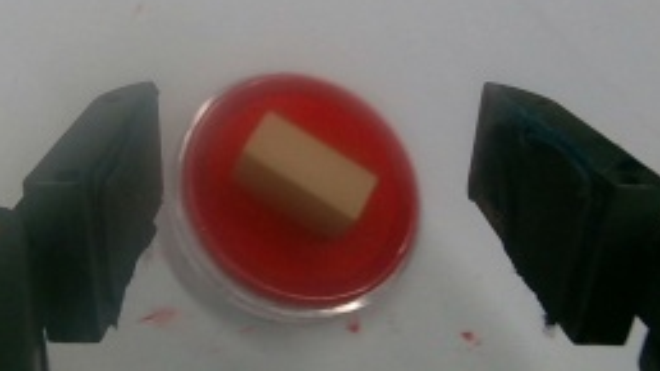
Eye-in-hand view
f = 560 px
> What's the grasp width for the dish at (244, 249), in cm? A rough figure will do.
About 7 centimeters.
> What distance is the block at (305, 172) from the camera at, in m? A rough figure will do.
About 0.14 meters.
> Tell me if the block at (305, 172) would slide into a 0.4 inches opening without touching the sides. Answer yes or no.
No.
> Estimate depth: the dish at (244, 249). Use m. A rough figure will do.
About 0.15 meters.
